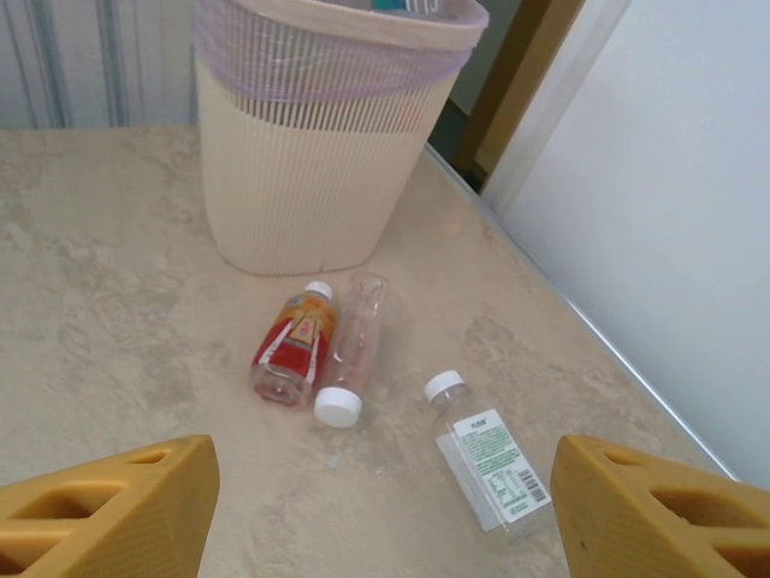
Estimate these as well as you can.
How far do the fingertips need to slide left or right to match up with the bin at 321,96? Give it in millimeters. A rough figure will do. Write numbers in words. Fifty-two millimetres left
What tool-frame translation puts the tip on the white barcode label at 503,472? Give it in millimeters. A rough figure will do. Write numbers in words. One hundred three millimetres right / two hundred sixty millimetres down / two hundred twenty-nine millimetres forward
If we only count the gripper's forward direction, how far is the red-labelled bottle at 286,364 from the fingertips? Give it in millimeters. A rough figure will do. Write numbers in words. Two hundred sixty-two millimetres
